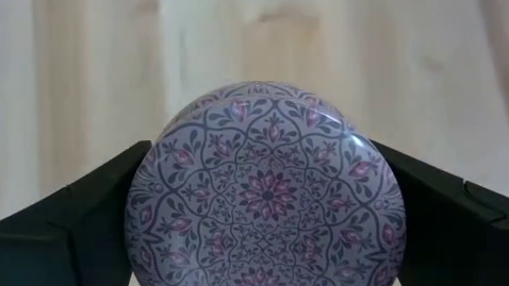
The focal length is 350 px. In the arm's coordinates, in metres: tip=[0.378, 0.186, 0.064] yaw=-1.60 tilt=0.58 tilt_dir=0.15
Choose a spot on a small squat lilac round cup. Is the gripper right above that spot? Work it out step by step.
Small squat lilac round cup: pixel (265, 189)
Where the gripper would land: (263, 158)
Gap right in the picture ≈ 0.001 m
Gap up in the picture ≈ -0.008 m
Picture right, in the arm's axes = (cos(yaw), sin(yaw)) = (cos(-1.60), sin(-1.60)) = (-0.029, -1.000)
Picture up, in the arm's axes = (-sin(yaw), cos(yaw)) = (1.000, -0.029)
Move = gap right × picture right + gap up × picture up = 0.001 × (-0.029, -1.000) + (-0.008) × (1.000, -0.029) = (-0.008, -0.001) m
New position = tip + move = (0.378, 0.186) + (-0.008, -0.001) = (0.370, 0.185) m
Distance to move = √((-0.008)² + (-0.001)²) = 0.008 m
Lined up (within 0.02 m)? 0.008 < 0.02, so yes
